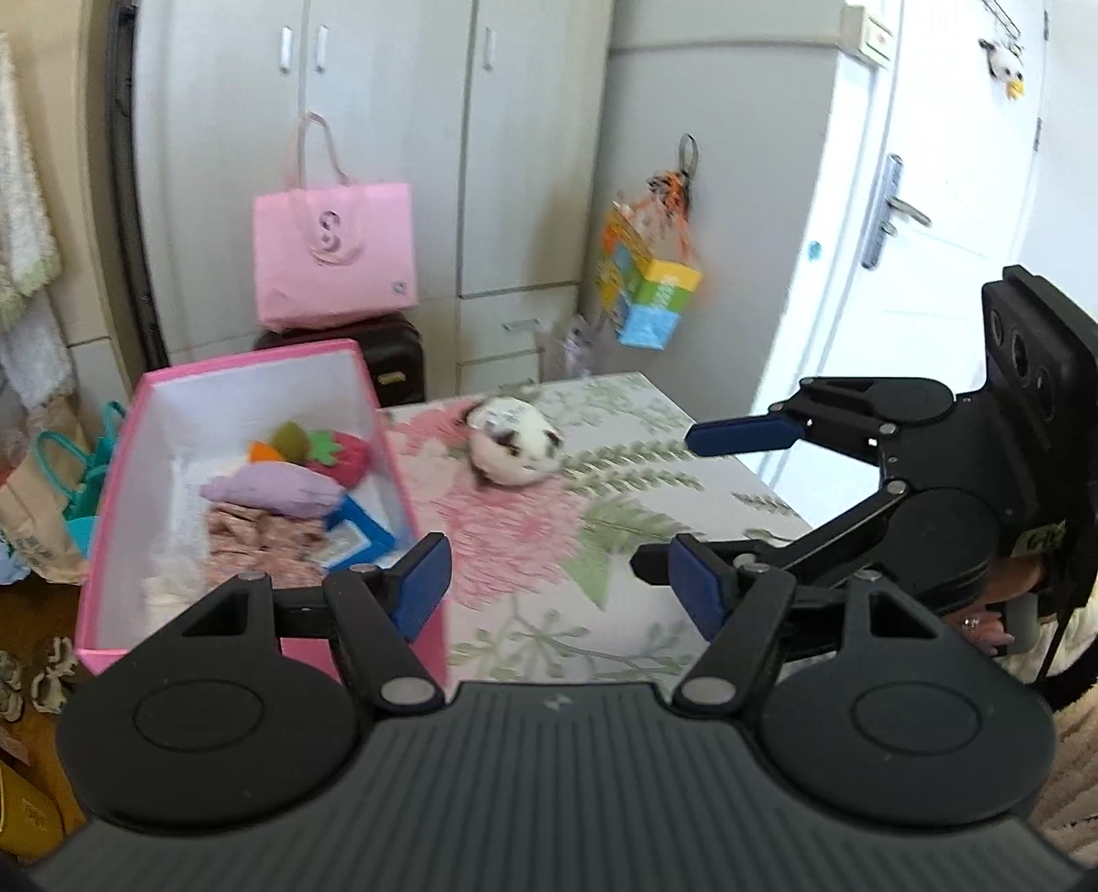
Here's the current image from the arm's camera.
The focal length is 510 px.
Q1. Width across the round white plush toy at x=512, y=441, please. [meters]
A1. The width of the round white plush toy at x=512, y=441 is 0.079 m.

Q2. What's the length of the vector from the black suitcase at x=390, y=345 to the pink box at x=192, y=423? [meters]
A2. The estimated distance from the pink box at x=192, y=423 to the black suitcase at x=390, y=345 is 0.582 m.

Q3. Tell me how far it is between the pink paper bag at x=333, y=252 and the round white plush toy at x=512, y=441. [meters]
A3. The segment joining the pink paper bag at x=333, y=252 and the round white plush toy at x=512, y=441 has a length of 0.674 m.

